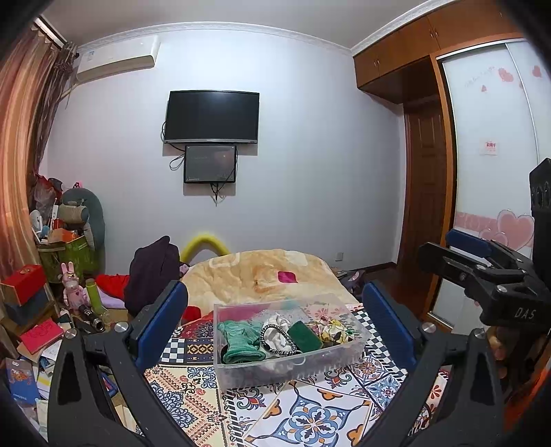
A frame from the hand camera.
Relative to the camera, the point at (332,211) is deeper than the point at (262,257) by 3.2 feet.
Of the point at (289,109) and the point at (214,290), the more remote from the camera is the point at (289,109).
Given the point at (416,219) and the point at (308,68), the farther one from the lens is the point at (416,219).
